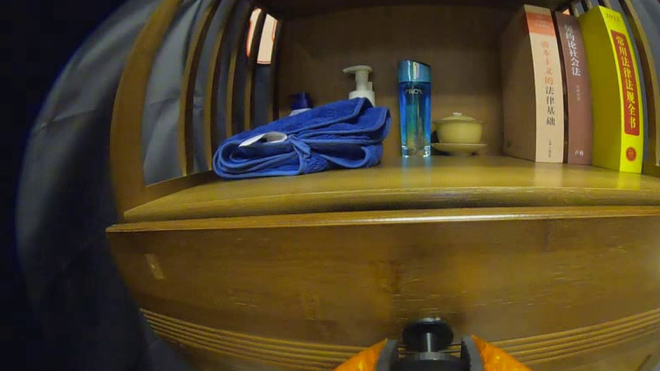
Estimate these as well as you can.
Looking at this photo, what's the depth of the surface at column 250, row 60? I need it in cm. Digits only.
43.1
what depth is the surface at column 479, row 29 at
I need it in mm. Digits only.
417
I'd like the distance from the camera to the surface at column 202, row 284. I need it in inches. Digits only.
6.8
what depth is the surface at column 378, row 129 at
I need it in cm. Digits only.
29.9
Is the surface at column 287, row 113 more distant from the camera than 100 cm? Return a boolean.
false
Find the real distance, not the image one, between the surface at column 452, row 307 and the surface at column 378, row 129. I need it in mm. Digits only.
225
